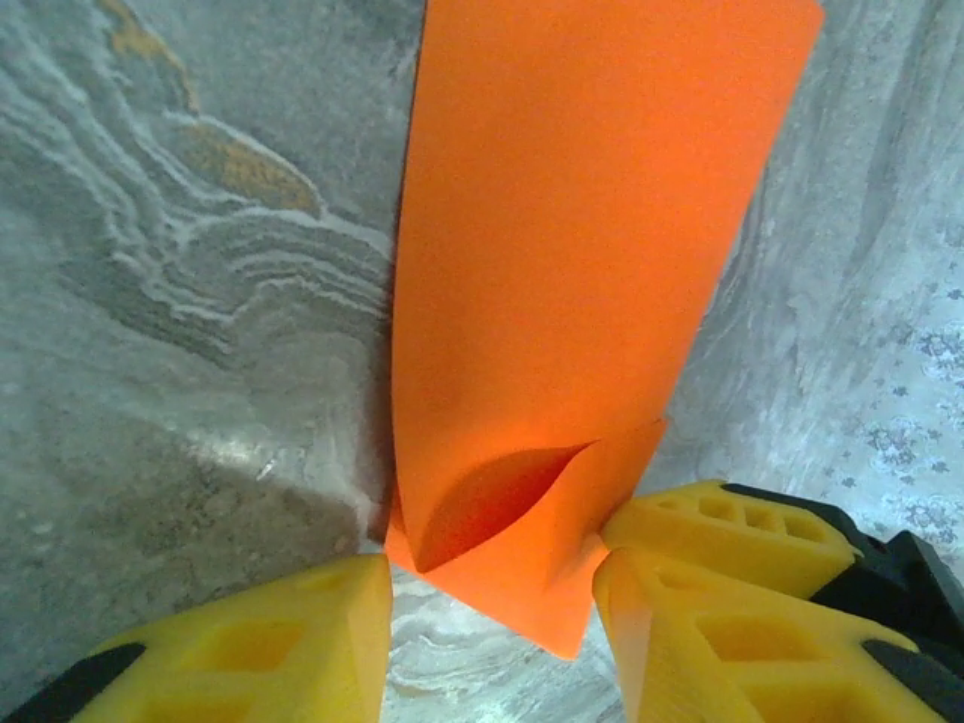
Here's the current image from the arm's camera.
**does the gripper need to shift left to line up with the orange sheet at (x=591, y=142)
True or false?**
False.

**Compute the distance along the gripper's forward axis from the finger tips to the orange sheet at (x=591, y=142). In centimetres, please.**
2.8 cm or so.

